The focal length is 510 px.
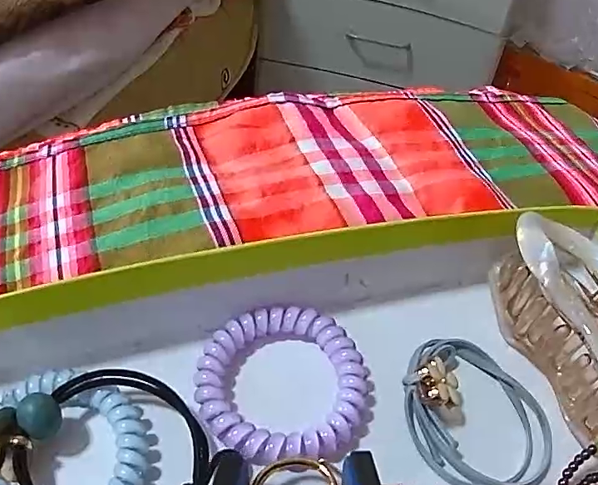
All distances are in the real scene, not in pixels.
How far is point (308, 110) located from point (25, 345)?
172 mm

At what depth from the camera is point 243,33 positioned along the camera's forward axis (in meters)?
0.78

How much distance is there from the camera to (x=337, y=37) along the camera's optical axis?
0.78m

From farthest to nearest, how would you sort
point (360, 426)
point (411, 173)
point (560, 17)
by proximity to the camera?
point (560, 17), point (411, 173), point (360, 426)

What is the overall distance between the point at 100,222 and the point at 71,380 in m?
0.07

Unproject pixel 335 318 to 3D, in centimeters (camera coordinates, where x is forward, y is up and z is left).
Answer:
(16.7, -2.5, -1.2)

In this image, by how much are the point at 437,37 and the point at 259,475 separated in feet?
2.49

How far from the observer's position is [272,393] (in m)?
0.14

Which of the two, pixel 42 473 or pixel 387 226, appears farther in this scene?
pixel 387 226

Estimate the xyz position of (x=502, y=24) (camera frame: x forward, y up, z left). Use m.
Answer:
(0.695, 0.348, -0.307)

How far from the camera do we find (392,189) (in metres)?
0.22

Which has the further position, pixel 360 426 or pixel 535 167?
pixel 535 167

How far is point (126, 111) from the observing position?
55.3cm

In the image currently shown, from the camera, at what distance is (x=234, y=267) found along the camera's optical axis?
0.15 m

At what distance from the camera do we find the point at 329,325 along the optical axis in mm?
158

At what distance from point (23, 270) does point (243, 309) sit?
0.09m

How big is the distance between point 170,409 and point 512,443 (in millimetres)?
106

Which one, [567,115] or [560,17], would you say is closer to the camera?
[567,115]

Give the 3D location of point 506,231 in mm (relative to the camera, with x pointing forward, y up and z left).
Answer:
(178, 6, -76)

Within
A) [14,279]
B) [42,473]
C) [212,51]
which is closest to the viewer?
[42,473]

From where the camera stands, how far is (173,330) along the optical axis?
15.0 centimetres

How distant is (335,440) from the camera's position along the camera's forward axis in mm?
133

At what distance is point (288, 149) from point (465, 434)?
0.466ft
